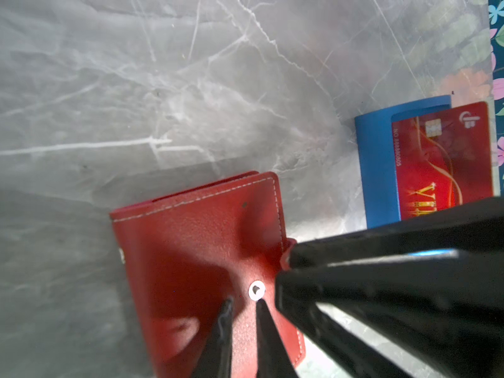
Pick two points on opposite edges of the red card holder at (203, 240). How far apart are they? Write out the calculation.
Physical size ≈ 6.7 cm
Opposite edges: (136, 307), (280, 266)
Size in pixels = √((280 - 136)² + (307 - 266)²) = 150 px
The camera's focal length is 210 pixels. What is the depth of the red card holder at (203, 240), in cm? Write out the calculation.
Depth = focal length · physical size / size in pixels = 210 · 6.7 / 150 = 9.4 cm
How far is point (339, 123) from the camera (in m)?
0.158
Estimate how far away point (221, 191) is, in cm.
9.4
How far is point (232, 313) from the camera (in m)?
0.093
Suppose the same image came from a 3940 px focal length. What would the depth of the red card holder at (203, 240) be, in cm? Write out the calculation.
Depth = focal length · physical size / size in pixels = 3940 · 6.7 / 150 = 176.0 cm
